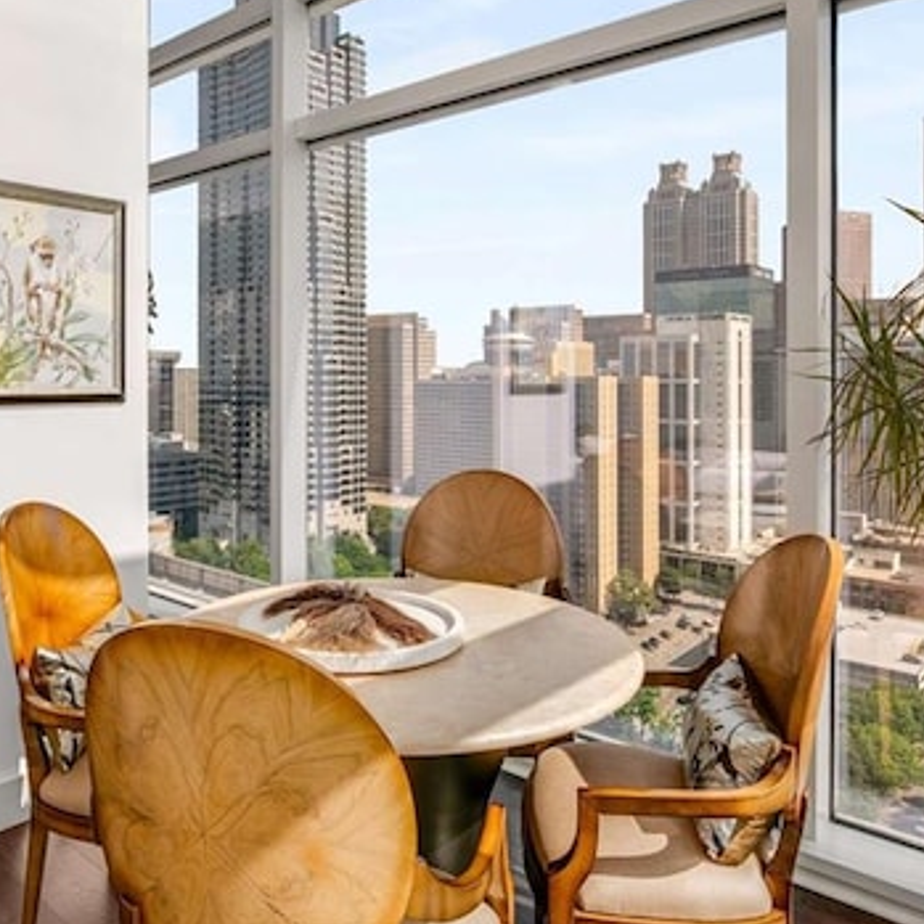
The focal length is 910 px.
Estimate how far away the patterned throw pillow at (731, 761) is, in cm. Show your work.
Endpoints: (725, 657), (766, 853)
Actual size ≈ 38.0 cm
Size in the image = √((766 - 725)² + (853 - 657)²) = 200 px
Depth = focal length · actual size / size in the image = 910 · 38.0 / 200 = 172.9 cm
